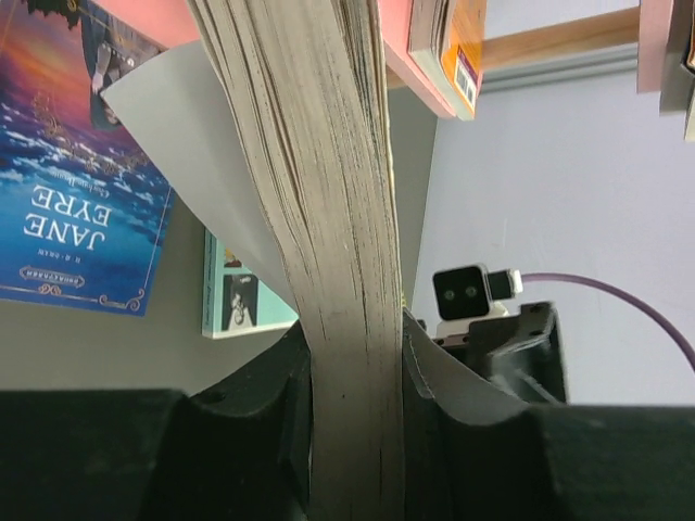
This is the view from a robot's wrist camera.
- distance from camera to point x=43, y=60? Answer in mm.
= 269
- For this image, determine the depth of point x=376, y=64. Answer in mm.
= 95
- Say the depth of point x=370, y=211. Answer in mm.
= 100
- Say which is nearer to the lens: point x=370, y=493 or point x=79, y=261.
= point x=370, y=493
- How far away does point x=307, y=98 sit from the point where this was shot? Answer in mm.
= 91
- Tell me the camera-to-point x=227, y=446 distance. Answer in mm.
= 50
